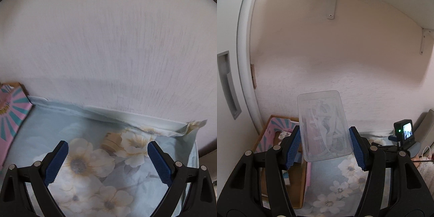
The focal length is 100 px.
Query: How far is the flowered tablecloth @ (83, 165) from where the picture was taken? I need it in inches. Reply in plain English.
Result: That's 7.2 inches.
Query: Which is nearer to us in this shot, the surface at (66, 149) or the surface at (98, 190)? Reply in plain English.
Result: The surface at (66, 149) sits closer.
Query: So how far away from us is the small tan cork-like cylinder @ (111, 141) in this picture? I need it in inches. Reply in plain English.
Result: 7.9 inches or so.
Query: how far away is the surface at (38, 144) from the camera in this shot
I need it in inches. Reply in plain English.
Result: It's about 8.2 inches away.
